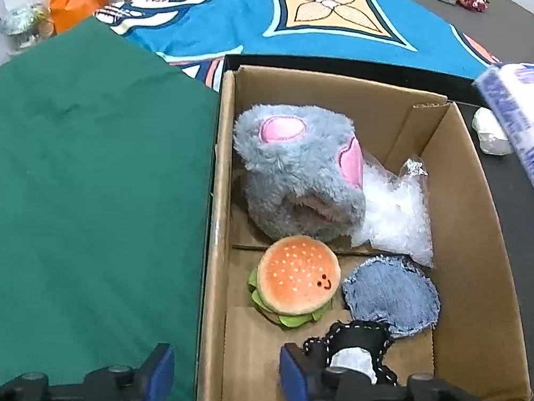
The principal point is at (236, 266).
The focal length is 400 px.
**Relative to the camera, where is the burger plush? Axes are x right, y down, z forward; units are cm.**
(3.9, 1.4, 22.7)

